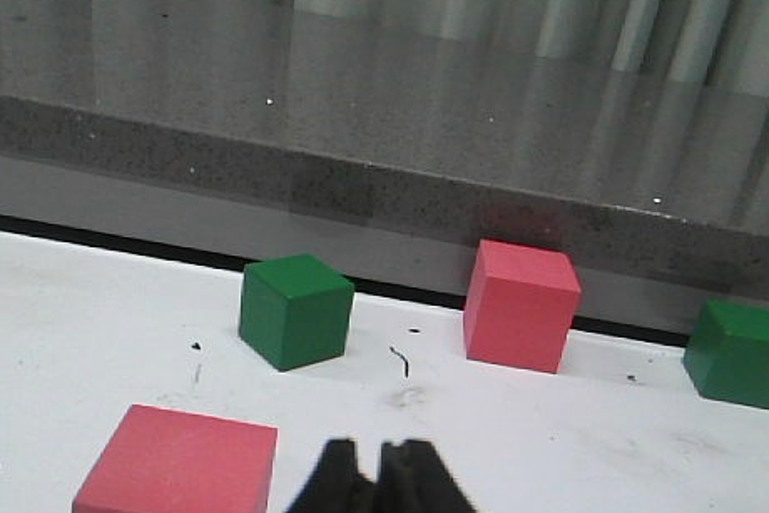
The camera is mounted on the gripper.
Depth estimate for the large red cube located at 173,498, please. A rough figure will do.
Close to 28 cm.
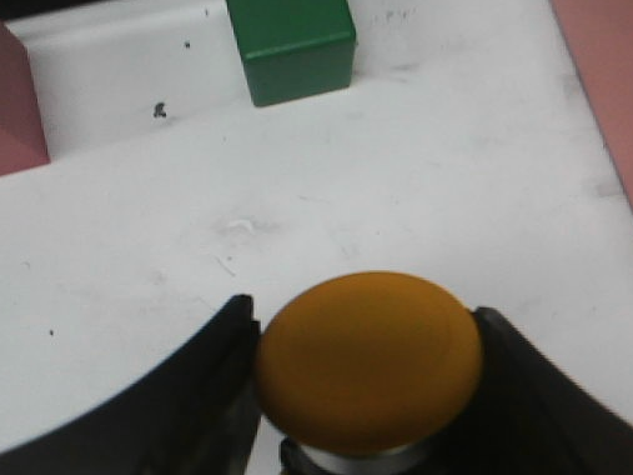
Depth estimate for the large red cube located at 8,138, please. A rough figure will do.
Close to 25 cm.
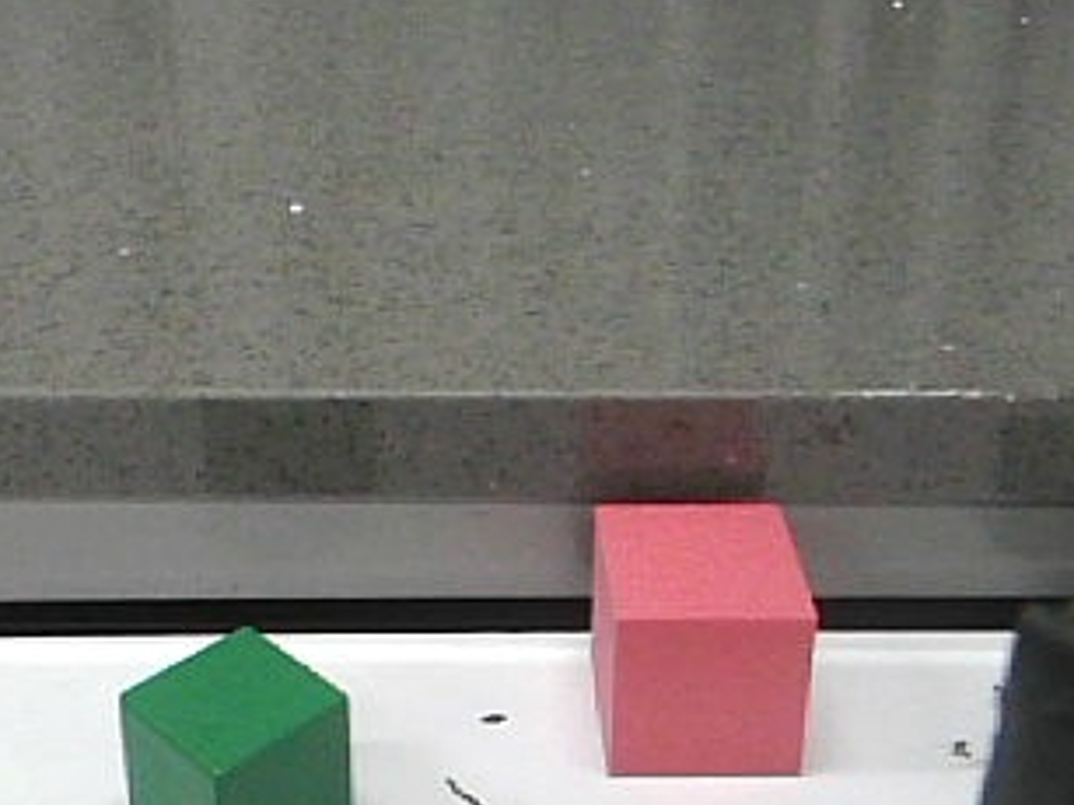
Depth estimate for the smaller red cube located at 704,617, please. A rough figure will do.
Close to 50 cm.
